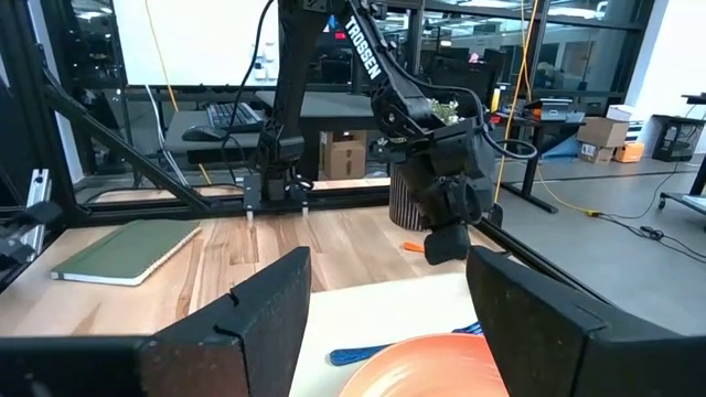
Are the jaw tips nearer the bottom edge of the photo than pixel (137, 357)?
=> no
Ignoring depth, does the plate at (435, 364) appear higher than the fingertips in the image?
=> no
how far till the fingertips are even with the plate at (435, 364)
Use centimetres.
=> 19.8 cm
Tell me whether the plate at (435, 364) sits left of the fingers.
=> no
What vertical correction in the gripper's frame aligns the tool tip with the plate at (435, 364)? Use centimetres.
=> 24.3 cm down
